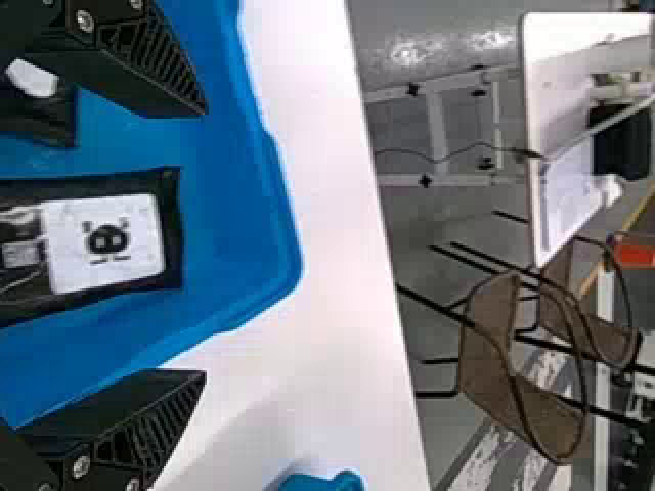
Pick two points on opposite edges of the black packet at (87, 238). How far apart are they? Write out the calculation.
Real size ≈ 7.9 cm
Edges: (83, 178), (93, 301)
Size in pixels = √((93 − 83)² + (301 − 178)²) = 123 px
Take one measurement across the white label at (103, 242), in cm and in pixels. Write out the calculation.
Real size ≈ 5.4 cm
Edges: (98, 199), (109, 282)
Size in pixels = √((109 − 98)² + (282 − 199)²) = 84 px
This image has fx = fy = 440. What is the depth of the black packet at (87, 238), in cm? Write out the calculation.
Distance = focal length × real size ÷ size in pixels = 440 × 7.9 ÷ 123 = 28.3 cm
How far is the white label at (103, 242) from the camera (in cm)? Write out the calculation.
Distance = focal length × real size ÷ size in pixels = 440 × 5.4 ÷ 84 = 28.3 cm
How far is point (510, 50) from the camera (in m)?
2.498
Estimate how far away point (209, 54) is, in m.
0.301
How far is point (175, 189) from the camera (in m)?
0.322
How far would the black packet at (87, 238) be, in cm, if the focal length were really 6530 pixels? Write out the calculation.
Distance = focal length × real size ÷ size in pixels = 6530 × 7.9 ÷ 123 = 419.4 cm
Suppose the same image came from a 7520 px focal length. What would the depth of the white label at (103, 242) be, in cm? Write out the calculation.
Distance = focal length × real size ÷ size in pixels = 7520 × 5.4 ÷ 84 = 483.4 cm
